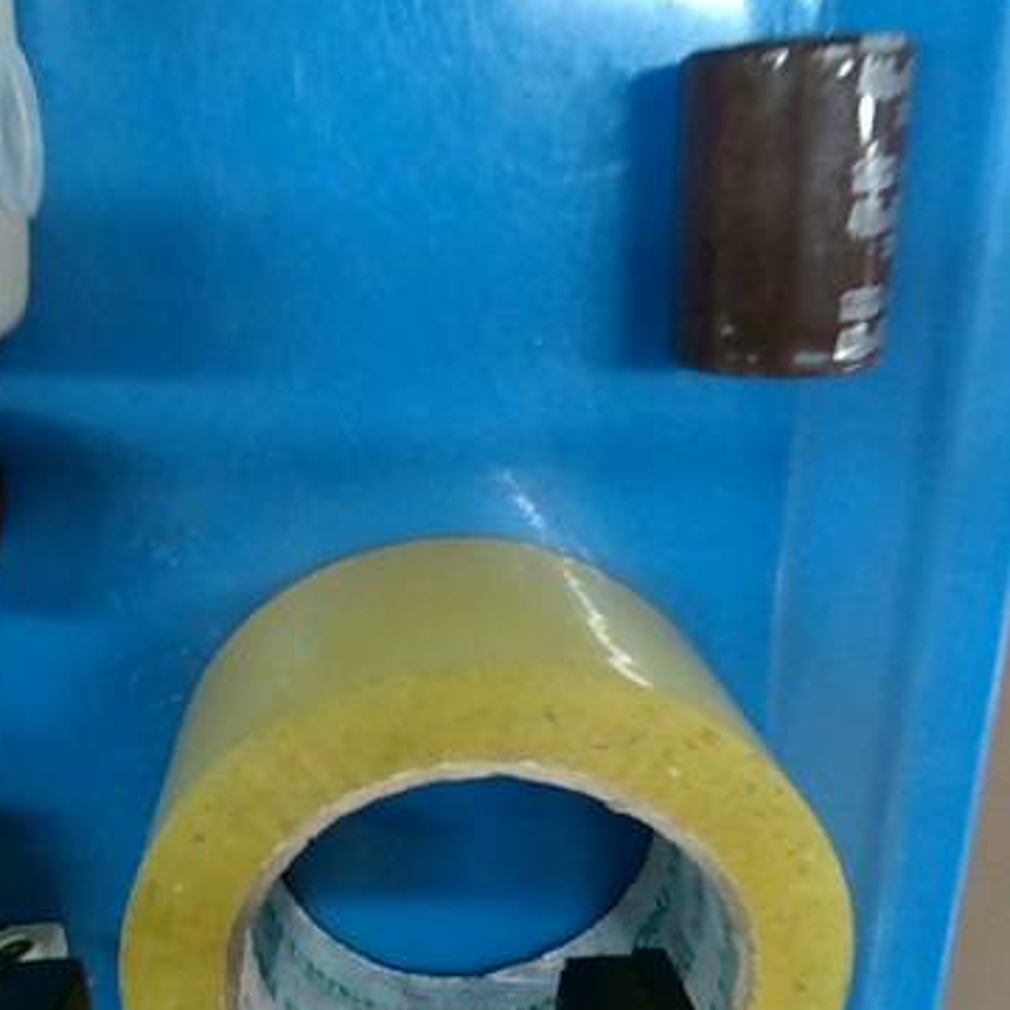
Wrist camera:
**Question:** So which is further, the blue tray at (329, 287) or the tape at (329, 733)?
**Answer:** the blue tray

